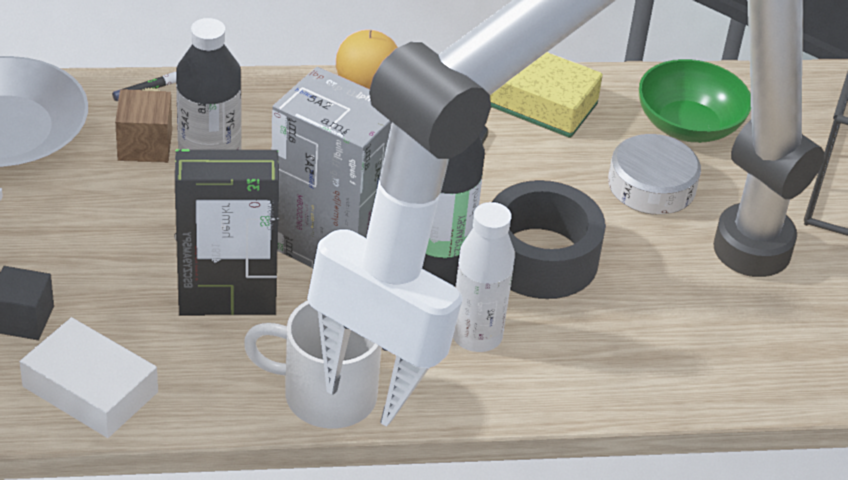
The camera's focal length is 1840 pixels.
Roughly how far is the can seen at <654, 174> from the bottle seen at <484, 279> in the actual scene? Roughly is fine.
0.3 metres
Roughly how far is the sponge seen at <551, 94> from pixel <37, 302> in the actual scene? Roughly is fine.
0.6 metres
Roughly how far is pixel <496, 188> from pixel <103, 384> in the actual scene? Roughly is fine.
0.4 metres
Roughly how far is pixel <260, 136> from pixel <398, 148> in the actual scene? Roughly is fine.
0.6 metres
